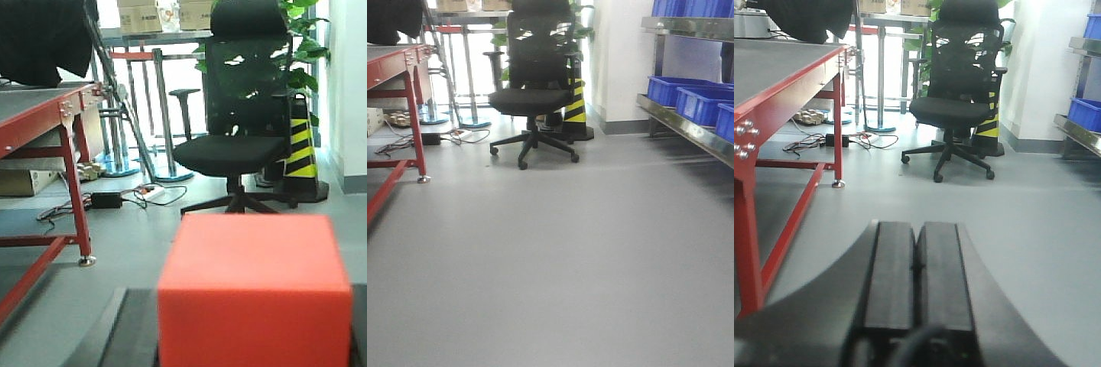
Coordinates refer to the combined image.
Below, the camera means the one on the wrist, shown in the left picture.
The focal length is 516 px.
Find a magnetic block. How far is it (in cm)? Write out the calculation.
Pixel: (255, 354)
Opposite edges: (158, 328), (350, 328)
Apparent size = 350 − 158 = 192 px
True size ≈ 3.1 cm
Distance from the camera = focal length × true size ÷ apparent size = 516 × 3.1 ÷ 192 = 8.3 cm
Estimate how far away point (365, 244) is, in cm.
237.8
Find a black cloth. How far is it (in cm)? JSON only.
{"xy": [19, 34], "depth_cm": 233.8}
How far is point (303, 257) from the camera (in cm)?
8.9
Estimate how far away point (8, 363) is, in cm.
174.0
